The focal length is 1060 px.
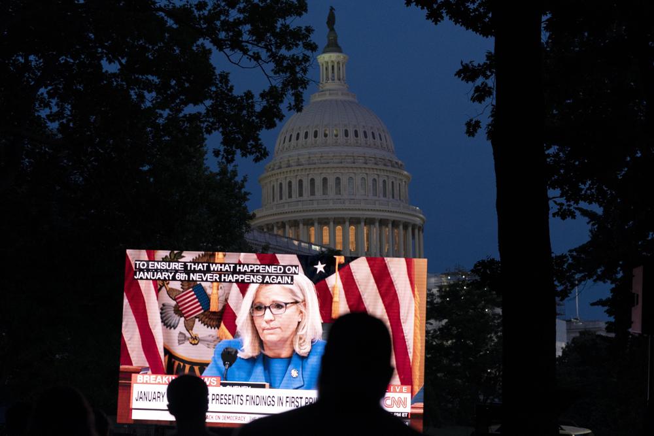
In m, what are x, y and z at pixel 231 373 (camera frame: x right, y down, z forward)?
(-1.49, 2.44, 16.70)

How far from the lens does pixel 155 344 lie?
55.8 feet

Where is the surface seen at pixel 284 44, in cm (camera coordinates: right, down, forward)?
(-81, -328, 2016)

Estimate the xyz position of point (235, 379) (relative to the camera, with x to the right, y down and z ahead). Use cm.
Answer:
(-143, 253, 1666)

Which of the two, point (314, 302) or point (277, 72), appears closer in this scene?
point (314, 302)

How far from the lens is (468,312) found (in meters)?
69.4

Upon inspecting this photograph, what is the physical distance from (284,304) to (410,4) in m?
5.54

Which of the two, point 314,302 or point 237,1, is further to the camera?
point 237,1

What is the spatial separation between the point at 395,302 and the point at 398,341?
0.63m

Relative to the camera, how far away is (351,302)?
666 inches

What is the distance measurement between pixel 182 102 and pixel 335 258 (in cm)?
529

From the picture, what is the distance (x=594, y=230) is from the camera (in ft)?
89.0

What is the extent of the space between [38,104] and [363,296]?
344 inches

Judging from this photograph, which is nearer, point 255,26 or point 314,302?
point 314,302

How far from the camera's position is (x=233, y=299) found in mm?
16891

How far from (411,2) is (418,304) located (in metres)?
5.69

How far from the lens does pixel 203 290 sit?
16906 mm

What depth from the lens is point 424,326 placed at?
677 inches

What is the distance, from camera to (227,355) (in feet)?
55.0

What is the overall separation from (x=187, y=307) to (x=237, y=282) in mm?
890

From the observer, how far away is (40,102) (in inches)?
849
